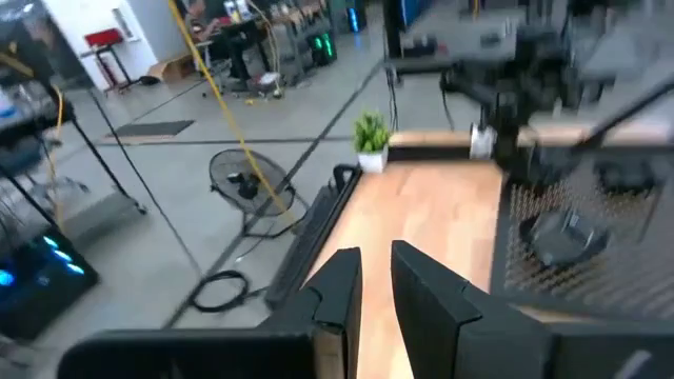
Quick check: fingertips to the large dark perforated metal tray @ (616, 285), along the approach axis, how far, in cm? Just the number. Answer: 21.9
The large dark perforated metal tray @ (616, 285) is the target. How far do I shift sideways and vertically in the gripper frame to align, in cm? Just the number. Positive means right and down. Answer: [+29.4, +16.8]
